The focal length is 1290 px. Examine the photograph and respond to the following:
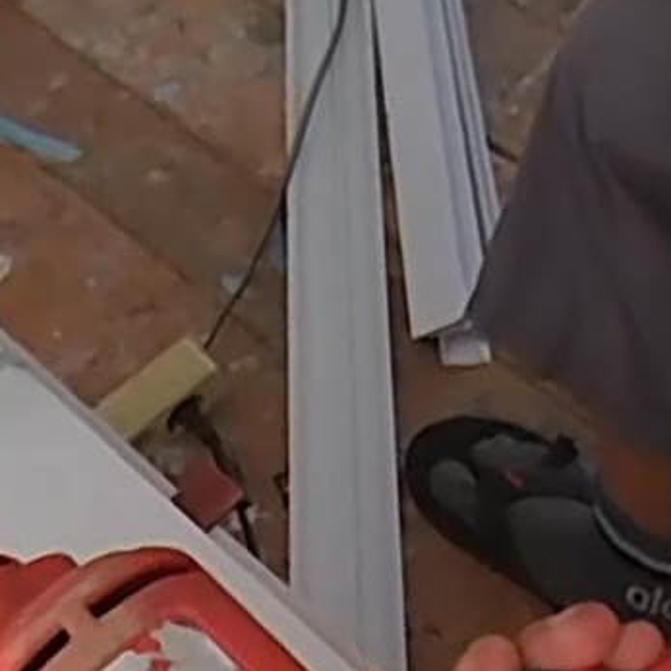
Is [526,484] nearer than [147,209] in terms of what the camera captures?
Yes

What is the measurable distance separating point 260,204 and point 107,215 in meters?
0.144

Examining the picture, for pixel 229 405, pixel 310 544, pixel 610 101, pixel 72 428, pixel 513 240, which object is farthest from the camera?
pixel 229 405

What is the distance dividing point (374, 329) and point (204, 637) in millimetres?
795

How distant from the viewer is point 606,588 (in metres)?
0.848

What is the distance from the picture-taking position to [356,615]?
909 mm

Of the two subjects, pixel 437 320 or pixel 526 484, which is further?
pixel 437 320

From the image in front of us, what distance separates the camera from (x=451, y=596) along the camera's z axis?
96.0 cm

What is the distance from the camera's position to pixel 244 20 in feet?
4.353

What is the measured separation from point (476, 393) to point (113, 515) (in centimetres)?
61.1

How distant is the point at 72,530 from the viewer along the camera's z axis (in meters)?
0.451

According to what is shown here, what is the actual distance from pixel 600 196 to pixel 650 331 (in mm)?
78

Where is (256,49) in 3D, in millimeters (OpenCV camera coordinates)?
(-80, -288, 1307)

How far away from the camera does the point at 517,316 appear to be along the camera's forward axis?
801 mm

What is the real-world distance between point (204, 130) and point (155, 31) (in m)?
0.161

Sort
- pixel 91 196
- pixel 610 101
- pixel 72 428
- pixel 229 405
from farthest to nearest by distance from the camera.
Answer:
pixel 91 196, pixel 229 405, pixel 610 101, pixel 72 428

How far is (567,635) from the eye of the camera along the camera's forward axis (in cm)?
28.6

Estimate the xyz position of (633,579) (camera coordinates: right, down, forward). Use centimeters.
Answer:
(19.5, 15.9, 84.4)

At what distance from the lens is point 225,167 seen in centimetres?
117.6

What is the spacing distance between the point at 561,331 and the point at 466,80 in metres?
0.533

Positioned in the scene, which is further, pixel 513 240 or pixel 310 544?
pixel 310 544

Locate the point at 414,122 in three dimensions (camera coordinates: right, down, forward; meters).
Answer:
(0.074, -0.198, 1.209)

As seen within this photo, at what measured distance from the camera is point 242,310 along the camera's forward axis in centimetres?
109.8
